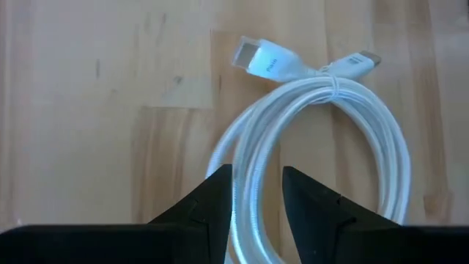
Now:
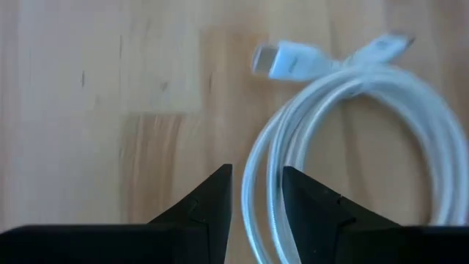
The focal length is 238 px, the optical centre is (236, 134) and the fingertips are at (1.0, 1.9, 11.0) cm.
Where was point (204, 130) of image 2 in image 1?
[215, 126]
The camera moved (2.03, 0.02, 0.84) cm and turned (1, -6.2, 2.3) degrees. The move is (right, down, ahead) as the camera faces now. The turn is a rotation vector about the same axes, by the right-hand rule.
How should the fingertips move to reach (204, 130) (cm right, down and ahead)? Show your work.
In image 1: (215, 126)
Lens distortion: small
Without the rotation = (215, 126) rotated by (-1, 6.2, -2.3) degrees = (241, 131)
Shift in x = 241 − 204 = 37 px
Pixels from centre = 241 − 236 = 5 px
Depth = (focal length × move right − pixels from centre × move ahead) / shift = (238 × 2.03 − 5 × 0.84) / 37 = (483.14 − 4.2) / 37 = 478.94 / 37 = 12.9 cm
Right of the camera = (x − centre x) × depth / focal length = (204 − 236) × 12.9 / 238 = -1.7 cm
Down from the camera = (y − centre y) × depth / focal length = (130 − 134) × 12.9 / 238 = -0.2 cm
From the fingertips = (right, down, depth) − fingertips = (-1.7, -0.2, 12.9) − (1.0, 1.9, 11.0) = (-2.7, -2.1, 1.9) cm
Would closing now pinch that exact spot? no
